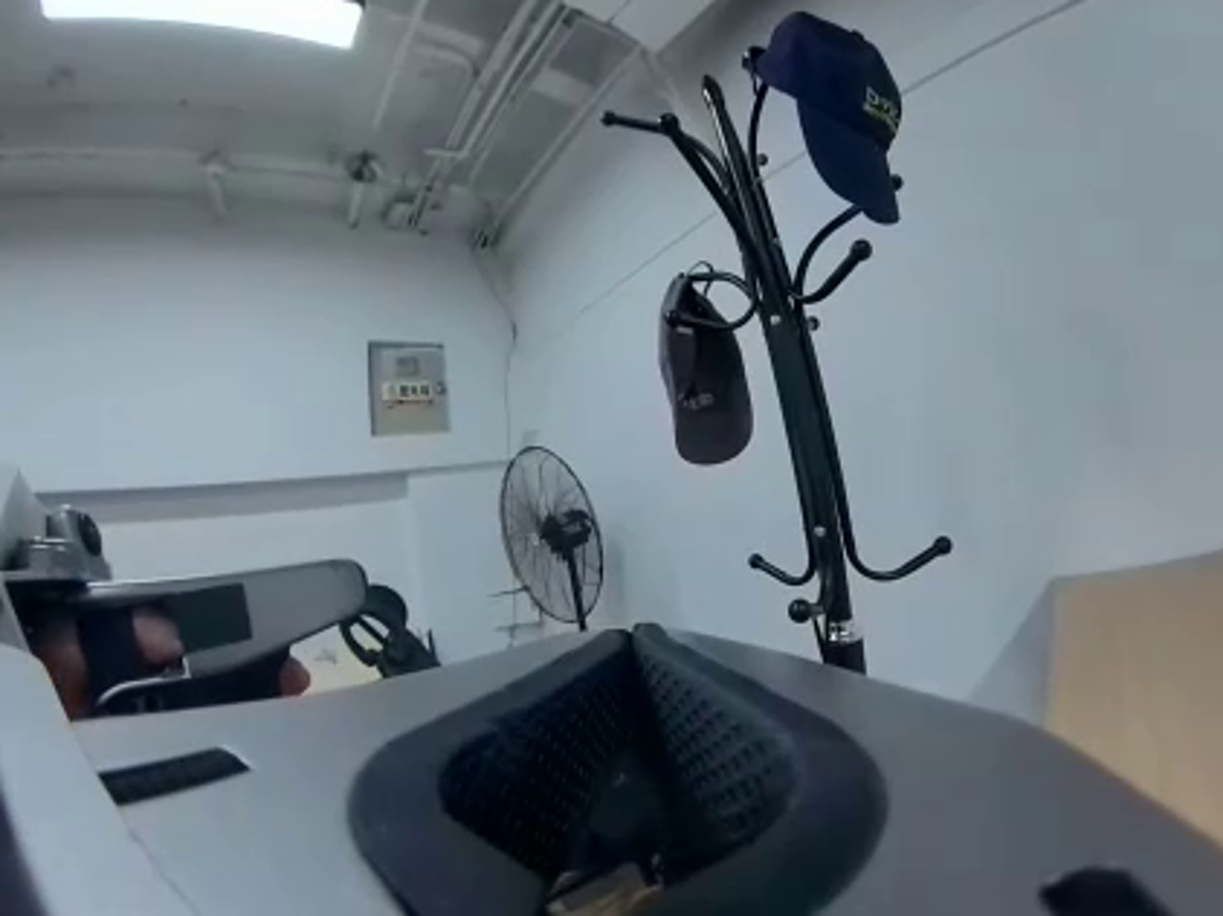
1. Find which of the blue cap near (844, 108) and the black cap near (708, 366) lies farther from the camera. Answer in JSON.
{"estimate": "black cap"}
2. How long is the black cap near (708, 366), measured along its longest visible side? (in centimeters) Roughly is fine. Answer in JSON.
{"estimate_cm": 30}
